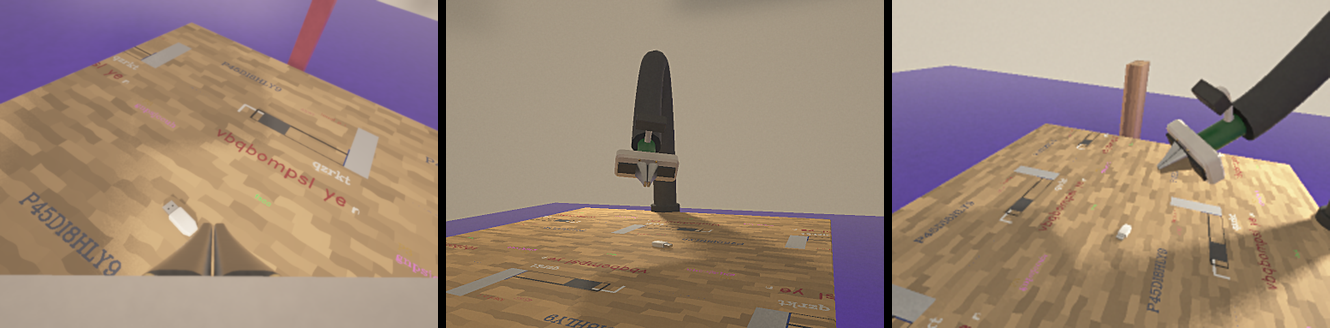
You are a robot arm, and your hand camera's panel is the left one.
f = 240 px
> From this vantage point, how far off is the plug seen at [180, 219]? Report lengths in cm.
22.9cm
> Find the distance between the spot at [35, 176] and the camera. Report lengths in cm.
24.3cm
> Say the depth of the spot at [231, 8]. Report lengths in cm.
234.3cm
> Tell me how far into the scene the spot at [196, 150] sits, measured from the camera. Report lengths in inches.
11.7in
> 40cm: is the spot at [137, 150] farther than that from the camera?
nope
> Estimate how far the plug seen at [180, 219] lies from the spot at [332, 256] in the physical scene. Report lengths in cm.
15.5cm
